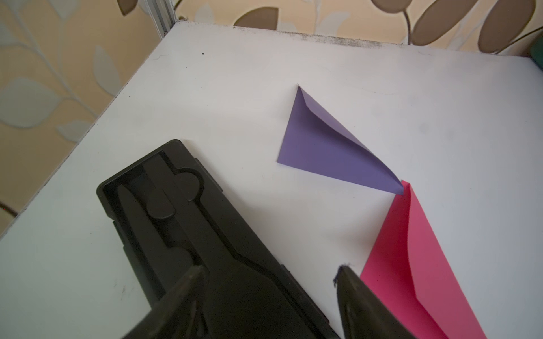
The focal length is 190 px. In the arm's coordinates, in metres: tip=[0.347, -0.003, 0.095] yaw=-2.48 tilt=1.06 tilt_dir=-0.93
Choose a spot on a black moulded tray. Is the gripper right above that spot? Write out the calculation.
Black moulded tray: pixel (247, 286)
Going straight down, the gripper lands at: (267, 285)
Error right in the picture ≈ -0.016 m
Error up in the picture ≈ -0.001 m
Picture right, in the arm's axes = (cos(yaw), sin(yaw)) = (cos(-2.48), sin(-2.48)) = (-0.789, -0.614)
Picture up, in the arm's axes = (-sin(yaw), cos(yaw)) = (0.614, -0.789)
Move = error right * picture right + error up * picture up = -0.016 * (-0.789, -0.614) + (-0.001) * (0.614, -0.789) = (0.012, 0.011) m
Goal = tip + move = (0.347, -0.003) + (0.012, 0.011) = (0.359, 0.008) m
Length of the move = sqrt(0.012^2 + 0.011^2) = 0.016 m
Lined up (within 0.02 m)? 0.016 < 0.02, so yes
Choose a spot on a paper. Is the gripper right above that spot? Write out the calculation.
Paper: pixel (393, 277)
Going straight down, the gripper lands at: (267, 285)
Error right in the picture ≈ 0.113 m
Error up in the picture ≈ 0.007 m
Picture right, in the arm's axes = (cos(yaw), sin(yaw)) = (cos(-2.48), sin(-2.48)) = (-0.789, -0.614)
Picture up, in the arm's axes = (-sin(yaw), cos(yaw)) = (0.614, -0.789)
Move = error right * picture right + error up * picture up = 0.113 * (-0.789, -0.614) + 0.007 * (0.614, -0.789) = (-0.085, -0.075) m
Goal = tip + move = (0.347, -0.003) + (-0.085, -0.075) = (0.262, -0.078) m
Length of the move = sqrt((-0.085)^2 + (-0.075)^2) = 0.113 m
Lined up (within 0.02 m)? 0.113 >= 0.02, so no
